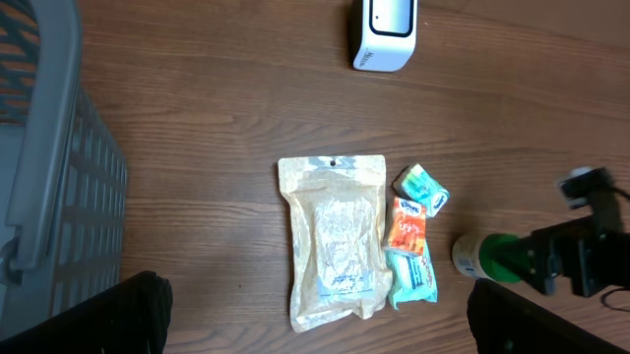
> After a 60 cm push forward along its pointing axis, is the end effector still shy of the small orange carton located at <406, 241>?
no
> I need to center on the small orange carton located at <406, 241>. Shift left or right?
right
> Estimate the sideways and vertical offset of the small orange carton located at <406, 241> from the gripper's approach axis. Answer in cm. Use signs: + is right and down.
[12.2, 19.7]
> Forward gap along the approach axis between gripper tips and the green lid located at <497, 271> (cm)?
25.7
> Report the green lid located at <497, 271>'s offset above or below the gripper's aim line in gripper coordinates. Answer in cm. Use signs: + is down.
22.9
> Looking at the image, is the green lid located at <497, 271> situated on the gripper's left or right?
right
